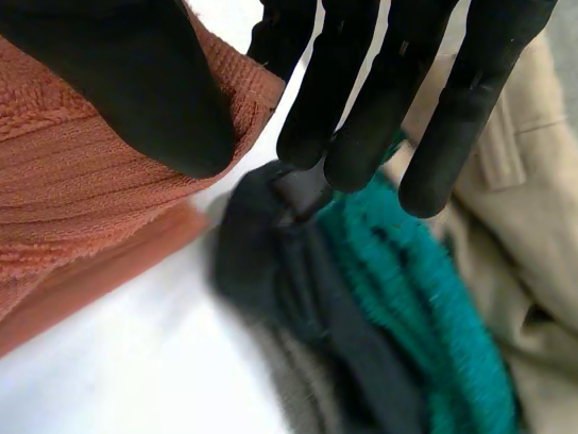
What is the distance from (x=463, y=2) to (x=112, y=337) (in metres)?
0.538

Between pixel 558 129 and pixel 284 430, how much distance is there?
0.222m

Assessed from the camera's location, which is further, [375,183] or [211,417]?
[211,417]

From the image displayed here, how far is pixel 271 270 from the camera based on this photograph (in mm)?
211

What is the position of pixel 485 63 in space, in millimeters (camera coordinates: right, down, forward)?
(53, -41, 110)

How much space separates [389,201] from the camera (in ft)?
0.568

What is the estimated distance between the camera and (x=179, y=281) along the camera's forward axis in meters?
0.232

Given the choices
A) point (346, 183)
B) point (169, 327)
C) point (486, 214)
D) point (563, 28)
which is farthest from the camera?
point (563, 28)

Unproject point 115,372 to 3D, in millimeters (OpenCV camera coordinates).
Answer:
(-75, 67, 183)

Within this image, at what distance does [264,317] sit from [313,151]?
0.423 feet

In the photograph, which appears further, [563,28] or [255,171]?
[563,28]

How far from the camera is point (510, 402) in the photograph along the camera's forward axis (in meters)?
0.193

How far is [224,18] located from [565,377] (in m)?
0.403

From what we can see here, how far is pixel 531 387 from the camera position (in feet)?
0.632

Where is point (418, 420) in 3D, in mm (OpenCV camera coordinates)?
(64, 100, 208)

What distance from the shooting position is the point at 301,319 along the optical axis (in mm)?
208

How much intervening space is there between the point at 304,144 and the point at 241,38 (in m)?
0.345

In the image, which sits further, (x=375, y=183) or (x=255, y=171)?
(x=255, y=171)

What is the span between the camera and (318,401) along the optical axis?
0.258 m

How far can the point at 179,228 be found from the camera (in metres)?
0.241

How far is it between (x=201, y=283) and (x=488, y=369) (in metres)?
0.155

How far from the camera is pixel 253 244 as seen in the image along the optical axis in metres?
0.222

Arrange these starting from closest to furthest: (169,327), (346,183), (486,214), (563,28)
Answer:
(346,183) → (486,214) → (169,327) → (563,28)
